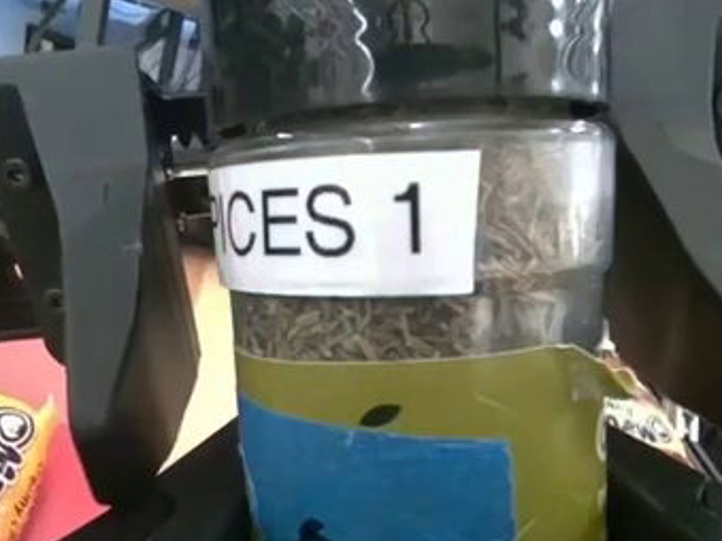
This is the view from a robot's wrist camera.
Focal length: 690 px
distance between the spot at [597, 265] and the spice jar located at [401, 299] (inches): 0.9
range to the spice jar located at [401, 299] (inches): 2.4
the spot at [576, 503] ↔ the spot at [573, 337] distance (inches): 0.6
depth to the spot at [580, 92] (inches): 2.7
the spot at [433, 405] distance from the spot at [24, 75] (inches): 3.5
